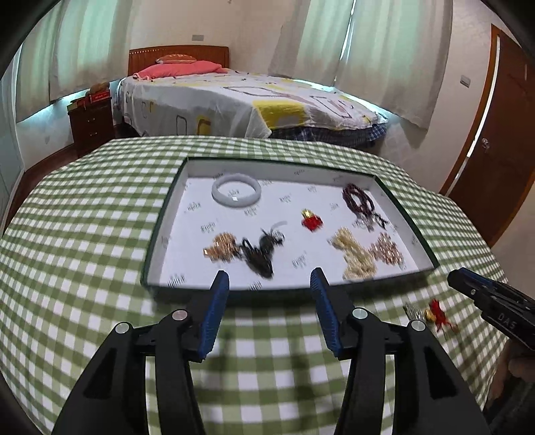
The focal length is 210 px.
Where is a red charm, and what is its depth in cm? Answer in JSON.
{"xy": [312, 221], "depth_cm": 25.6}
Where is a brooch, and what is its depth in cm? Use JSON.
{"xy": [386, 249], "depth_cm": 23.9}
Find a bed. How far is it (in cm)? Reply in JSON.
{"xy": [234, 100], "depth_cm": 51.8}
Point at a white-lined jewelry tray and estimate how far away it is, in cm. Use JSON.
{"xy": [167, 214], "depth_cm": 20.6}
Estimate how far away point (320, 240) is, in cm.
24.5
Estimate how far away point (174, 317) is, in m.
0.071
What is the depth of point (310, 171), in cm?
32.4
